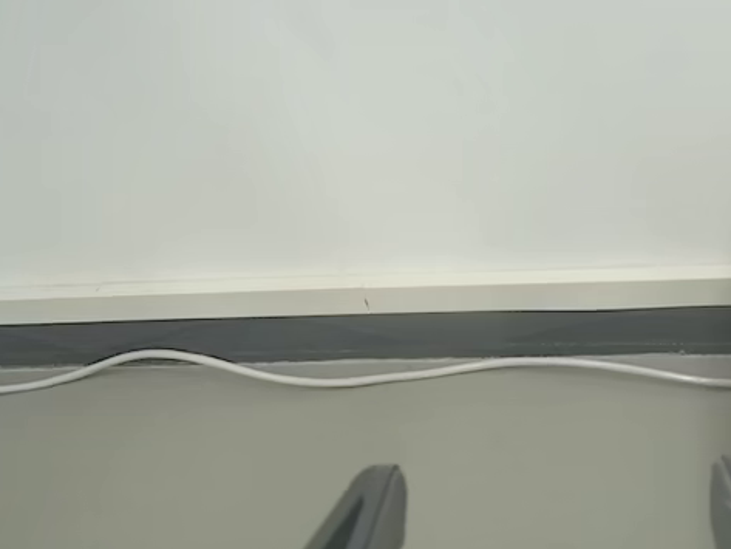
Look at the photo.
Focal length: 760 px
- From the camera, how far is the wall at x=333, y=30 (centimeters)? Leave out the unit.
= 48.7
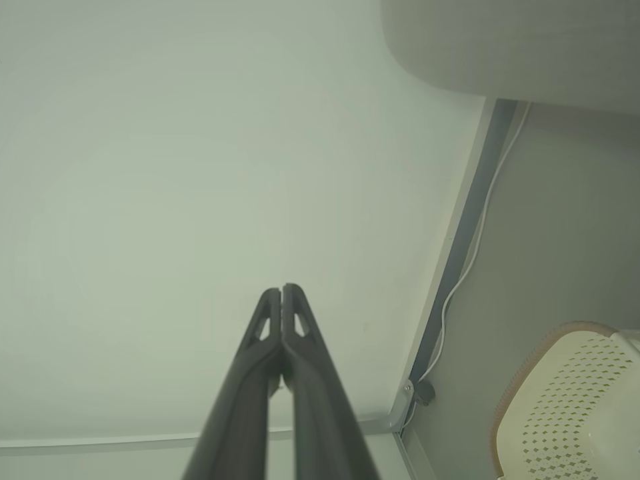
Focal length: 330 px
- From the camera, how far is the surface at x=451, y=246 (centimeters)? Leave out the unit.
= 80.7
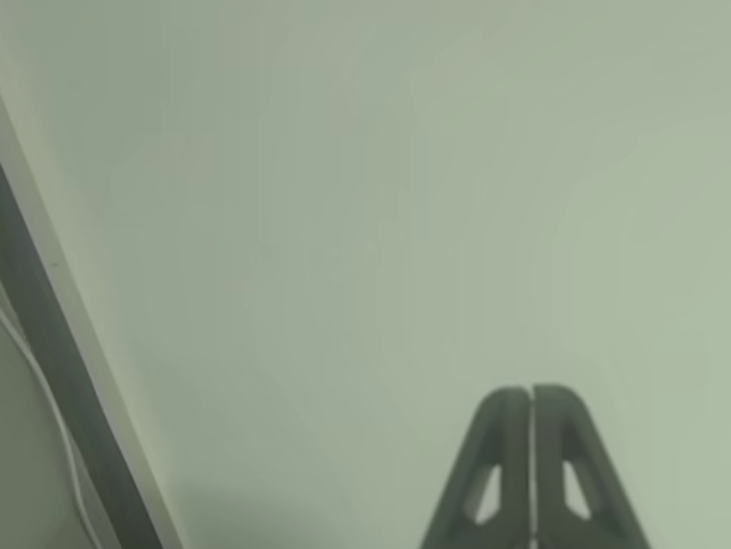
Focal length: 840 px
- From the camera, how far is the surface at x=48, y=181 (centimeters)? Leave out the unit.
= 78.2
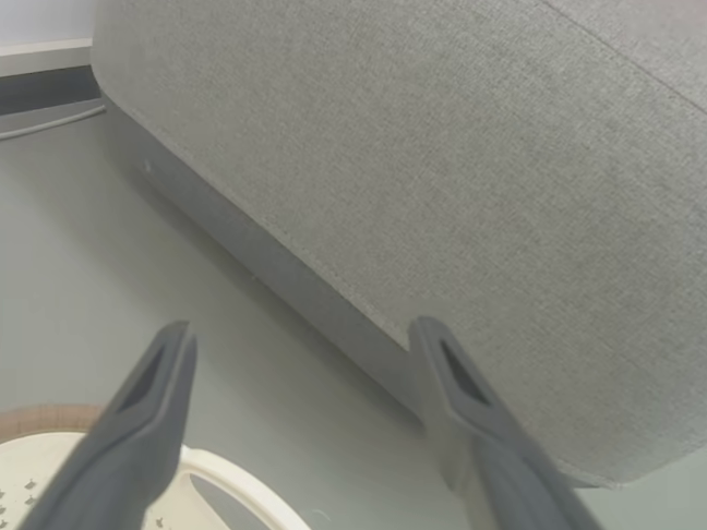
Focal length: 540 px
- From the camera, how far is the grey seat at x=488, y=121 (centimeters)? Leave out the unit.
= 31.1
